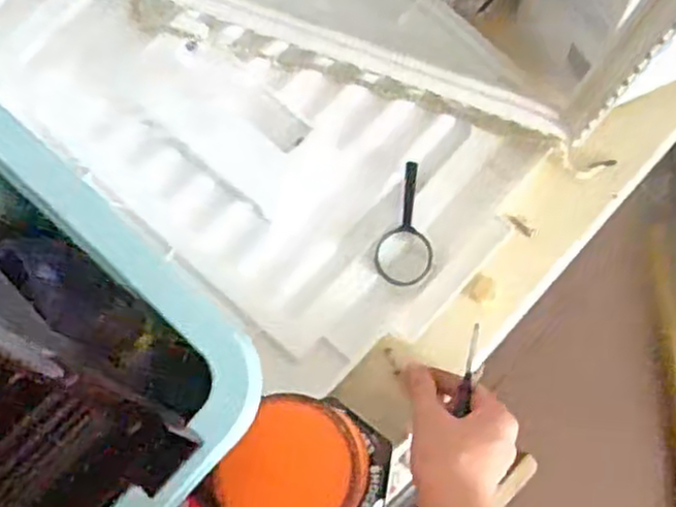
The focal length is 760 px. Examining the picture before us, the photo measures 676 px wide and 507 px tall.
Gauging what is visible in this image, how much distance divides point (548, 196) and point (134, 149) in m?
0.314

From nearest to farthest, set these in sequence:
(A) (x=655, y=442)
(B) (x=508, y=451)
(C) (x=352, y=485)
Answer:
1. (C) (x=352, y=485)
2. (B) (x=508, y=451)
3. (A) (x=655, y=442)

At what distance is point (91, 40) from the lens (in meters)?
0.590

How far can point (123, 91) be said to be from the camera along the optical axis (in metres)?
0.577

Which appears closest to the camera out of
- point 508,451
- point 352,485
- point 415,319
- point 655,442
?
point 352,485

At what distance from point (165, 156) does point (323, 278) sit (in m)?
0.148

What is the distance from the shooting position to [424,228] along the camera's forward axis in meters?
0.564

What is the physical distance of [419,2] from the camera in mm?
597

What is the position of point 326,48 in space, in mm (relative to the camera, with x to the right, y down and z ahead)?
(-9, -160, 596)

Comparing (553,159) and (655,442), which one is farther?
(655,442)

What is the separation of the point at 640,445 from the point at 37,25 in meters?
1.028

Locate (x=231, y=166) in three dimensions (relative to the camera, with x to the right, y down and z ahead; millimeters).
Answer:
(-79, -65, 571)

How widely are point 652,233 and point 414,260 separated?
31.22 inches

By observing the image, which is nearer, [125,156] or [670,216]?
[125,156]

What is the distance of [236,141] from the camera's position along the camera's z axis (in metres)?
0.574

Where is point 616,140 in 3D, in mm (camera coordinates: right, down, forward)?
(221, -89, 596)

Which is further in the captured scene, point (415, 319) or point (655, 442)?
point (655, 442)

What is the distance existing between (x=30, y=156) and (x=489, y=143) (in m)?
0.340

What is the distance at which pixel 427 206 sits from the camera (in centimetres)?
56.8

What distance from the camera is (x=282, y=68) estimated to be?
0.595 metres

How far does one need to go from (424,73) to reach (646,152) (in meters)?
0.187

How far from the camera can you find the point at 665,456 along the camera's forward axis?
1.143m

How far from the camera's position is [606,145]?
59.7 centimetres
